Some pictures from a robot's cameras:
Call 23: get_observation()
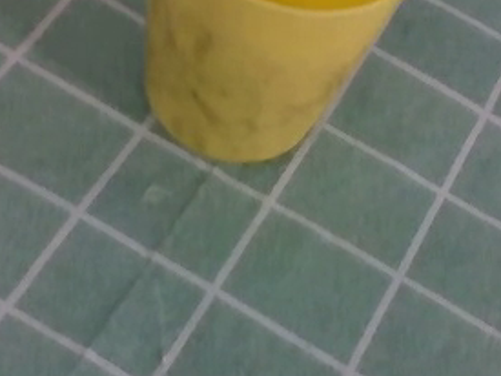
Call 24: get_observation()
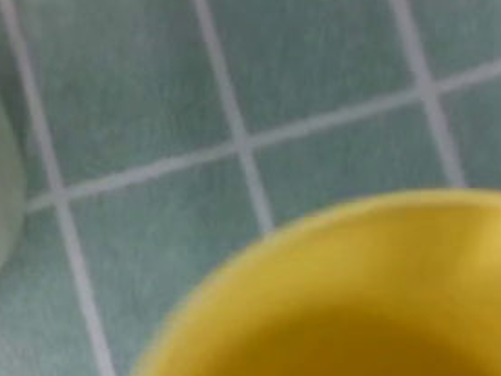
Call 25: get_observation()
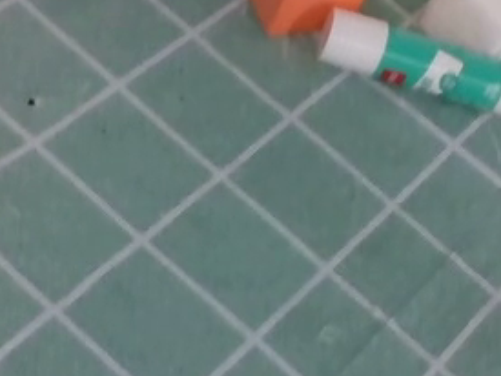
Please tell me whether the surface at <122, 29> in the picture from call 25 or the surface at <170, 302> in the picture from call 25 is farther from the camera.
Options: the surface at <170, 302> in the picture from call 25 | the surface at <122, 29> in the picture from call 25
the surface at <122, 29> in the picture from call 25
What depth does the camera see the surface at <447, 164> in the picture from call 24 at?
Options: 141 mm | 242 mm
242 mm
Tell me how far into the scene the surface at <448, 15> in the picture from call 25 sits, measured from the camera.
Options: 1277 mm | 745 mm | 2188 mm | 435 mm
435 mm
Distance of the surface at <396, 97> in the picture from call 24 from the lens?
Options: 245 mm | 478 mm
245 mm
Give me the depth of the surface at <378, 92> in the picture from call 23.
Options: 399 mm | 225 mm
399 mm
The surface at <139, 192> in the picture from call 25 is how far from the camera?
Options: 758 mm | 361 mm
361 mm
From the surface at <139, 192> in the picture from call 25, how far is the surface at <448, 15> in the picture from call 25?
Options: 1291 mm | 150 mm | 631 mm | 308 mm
150 mm
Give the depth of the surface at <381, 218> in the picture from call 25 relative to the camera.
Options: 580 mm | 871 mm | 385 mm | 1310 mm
385 mm
